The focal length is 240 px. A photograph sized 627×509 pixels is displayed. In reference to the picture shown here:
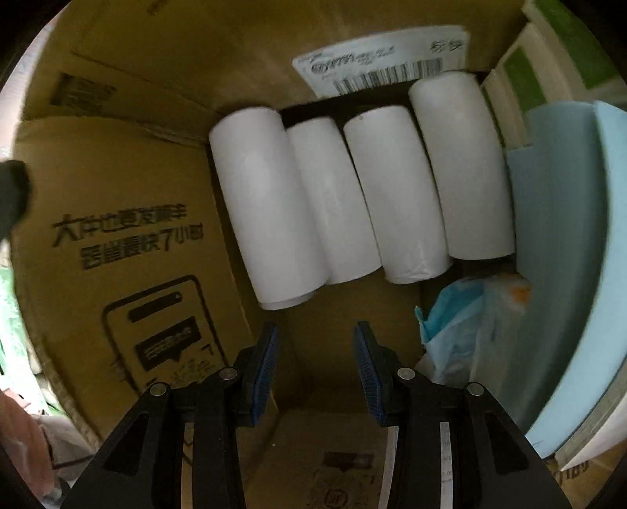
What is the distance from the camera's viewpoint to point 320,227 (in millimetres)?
131

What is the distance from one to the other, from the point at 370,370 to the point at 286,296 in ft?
0.197

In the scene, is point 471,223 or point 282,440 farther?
point 282,440

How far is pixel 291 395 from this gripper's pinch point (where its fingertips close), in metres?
0.102

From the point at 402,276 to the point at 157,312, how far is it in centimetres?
13.3

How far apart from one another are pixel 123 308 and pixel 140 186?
6.3 centimetres

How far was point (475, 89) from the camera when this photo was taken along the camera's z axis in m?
0.075

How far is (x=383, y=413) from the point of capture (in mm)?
68

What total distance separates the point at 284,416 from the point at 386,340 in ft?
0.345

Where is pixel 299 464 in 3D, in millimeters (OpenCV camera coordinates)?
(-9, 139, 122)

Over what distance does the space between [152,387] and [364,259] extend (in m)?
0.122

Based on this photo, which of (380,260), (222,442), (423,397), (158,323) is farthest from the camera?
(380,260)

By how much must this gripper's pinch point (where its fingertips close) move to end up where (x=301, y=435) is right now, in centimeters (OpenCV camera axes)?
(-0.9, 9.3, 1.7)

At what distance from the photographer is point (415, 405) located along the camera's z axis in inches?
2.45

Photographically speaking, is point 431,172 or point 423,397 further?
point 431,172

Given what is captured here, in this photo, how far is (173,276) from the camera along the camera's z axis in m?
0.114

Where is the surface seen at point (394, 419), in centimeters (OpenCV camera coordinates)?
(2.8, 5.4, 6.7)

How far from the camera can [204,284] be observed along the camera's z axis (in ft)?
0.441

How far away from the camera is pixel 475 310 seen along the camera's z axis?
0.106 m

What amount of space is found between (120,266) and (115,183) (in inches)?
1.65

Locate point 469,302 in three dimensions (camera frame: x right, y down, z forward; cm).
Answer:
(8.5, 2.2, 11.1)

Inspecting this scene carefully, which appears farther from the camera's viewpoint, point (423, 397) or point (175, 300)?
point (175, 300)

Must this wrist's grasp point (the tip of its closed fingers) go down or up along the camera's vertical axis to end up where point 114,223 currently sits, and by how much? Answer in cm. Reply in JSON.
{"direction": "up", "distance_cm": 5.5}

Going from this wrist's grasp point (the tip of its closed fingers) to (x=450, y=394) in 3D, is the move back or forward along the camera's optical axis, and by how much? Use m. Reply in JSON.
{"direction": "back", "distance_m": 0.060}

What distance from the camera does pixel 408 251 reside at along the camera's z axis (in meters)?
0.125

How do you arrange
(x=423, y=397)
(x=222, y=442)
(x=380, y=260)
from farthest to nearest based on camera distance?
(x=380, y=260) → (x=423, y=397) → (x=222, y=442)

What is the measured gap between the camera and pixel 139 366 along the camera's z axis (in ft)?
0.275
